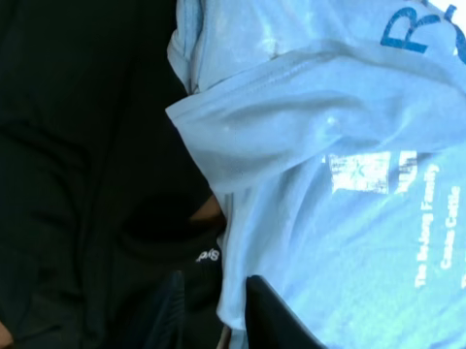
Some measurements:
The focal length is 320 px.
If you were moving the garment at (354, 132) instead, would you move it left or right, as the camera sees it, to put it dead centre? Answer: Left
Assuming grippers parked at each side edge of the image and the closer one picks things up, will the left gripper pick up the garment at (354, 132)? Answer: No
